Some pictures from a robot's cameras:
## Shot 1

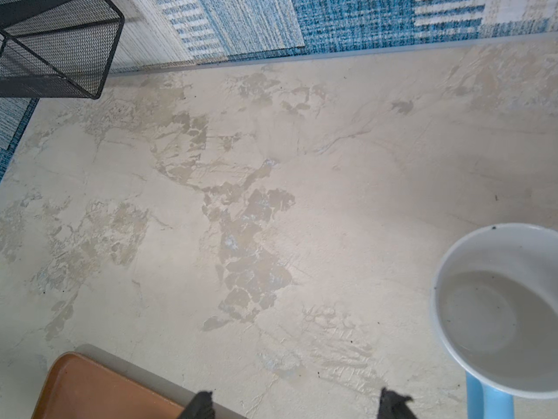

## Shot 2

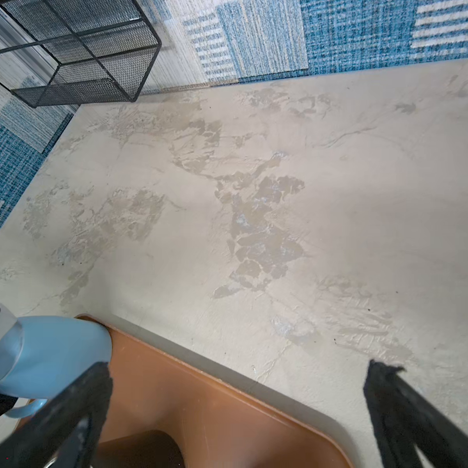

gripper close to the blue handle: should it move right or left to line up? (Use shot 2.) left
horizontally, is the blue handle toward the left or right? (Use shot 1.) right
